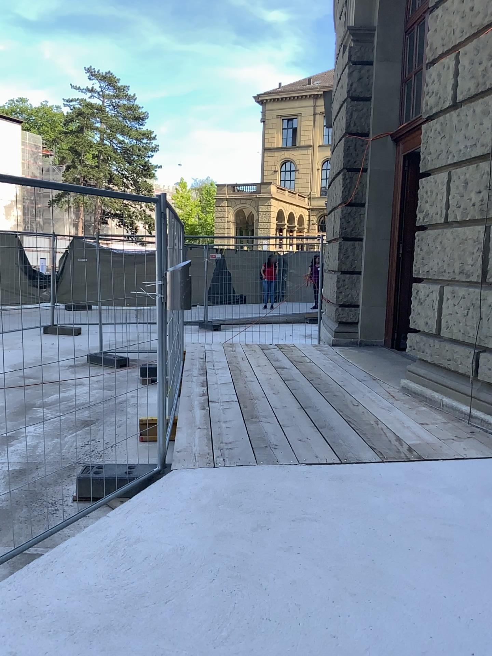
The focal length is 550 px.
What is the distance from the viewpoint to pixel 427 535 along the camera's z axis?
8.91ft

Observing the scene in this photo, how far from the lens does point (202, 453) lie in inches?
150

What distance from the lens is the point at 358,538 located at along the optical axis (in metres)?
2.69

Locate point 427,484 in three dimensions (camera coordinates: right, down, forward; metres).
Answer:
(1.10, 0.98, 3.28)

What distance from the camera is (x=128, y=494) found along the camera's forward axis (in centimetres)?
340

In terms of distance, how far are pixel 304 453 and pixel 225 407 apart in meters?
1.22

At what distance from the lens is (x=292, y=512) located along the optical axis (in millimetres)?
2928

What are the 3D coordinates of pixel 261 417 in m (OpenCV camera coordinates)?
(0.14, 0.81, 4.55)

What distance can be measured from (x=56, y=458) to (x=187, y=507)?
1.70m

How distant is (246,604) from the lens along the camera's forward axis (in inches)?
87.3

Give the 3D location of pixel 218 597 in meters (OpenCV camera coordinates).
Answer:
(-0.11, 1.15, 2.26)

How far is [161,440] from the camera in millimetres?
3588

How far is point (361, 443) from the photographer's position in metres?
3.98

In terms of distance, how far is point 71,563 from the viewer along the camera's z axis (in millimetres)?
2502

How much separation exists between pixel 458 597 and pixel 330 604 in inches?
21.3

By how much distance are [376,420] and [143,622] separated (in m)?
2.79
